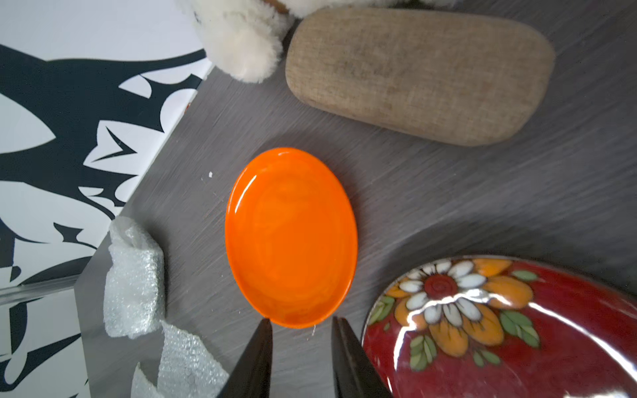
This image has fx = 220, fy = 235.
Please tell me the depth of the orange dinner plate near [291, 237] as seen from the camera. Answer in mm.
Approximately 218 millimetres
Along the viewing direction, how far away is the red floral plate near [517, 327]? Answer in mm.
Approximately 123 millimetres
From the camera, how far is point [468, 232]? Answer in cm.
Approximately 14.5 centimetres
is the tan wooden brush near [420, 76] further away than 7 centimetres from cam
Yep
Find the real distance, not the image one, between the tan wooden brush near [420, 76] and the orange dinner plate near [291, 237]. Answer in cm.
Approximately 15.8 centimetres
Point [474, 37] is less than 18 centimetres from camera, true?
Yep
